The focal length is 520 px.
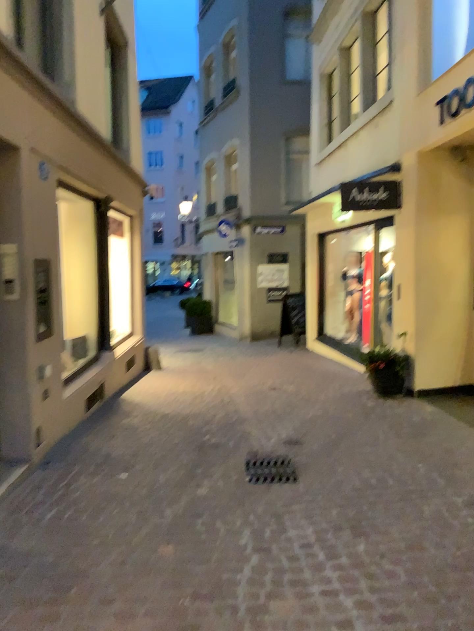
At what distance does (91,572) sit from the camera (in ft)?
8.10

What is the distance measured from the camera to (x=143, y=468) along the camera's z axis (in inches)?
153

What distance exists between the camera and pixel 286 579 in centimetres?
240

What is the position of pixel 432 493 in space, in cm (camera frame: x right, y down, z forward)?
(124, 117, 332)

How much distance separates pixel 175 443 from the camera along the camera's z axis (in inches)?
176

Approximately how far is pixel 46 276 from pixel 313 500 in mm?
2770

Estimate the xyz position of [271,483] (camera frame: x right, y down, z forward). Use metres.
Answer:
(0.25, 1.24, 3.71)

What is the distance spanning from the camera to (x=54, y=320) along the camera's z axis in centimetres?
446

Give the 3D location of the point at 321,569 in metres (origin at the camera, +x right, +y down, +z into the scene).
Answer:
(0.40, 1.24, 2.48)

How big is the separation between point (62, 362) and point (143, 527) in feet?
6.68

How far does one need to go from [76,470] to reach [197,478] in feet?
2.94

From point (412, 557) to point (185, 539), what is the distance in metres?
1.16

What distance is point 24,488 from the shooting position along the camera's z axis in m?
3.58

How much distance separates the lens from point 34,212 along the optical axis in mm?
4121

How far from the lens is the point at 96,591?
7.56 ft

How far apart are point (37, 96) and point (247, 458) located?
10.7 feet

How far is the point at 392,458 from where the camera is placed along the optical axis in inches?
159
